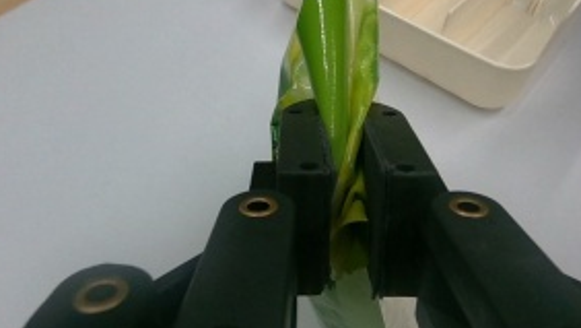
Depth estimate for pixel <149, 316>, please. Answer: 6.2 centimeters
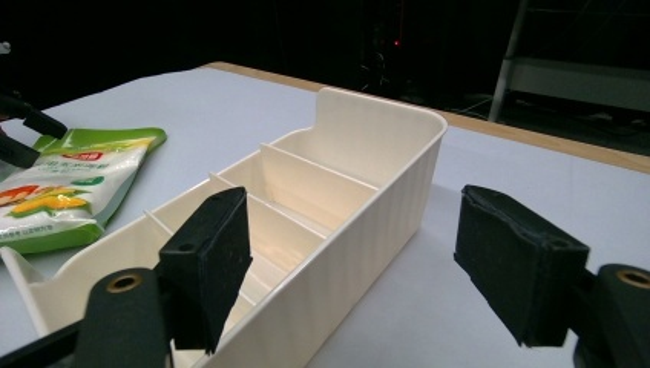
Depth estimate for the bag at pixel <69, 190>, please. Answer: 28.1 centimeters
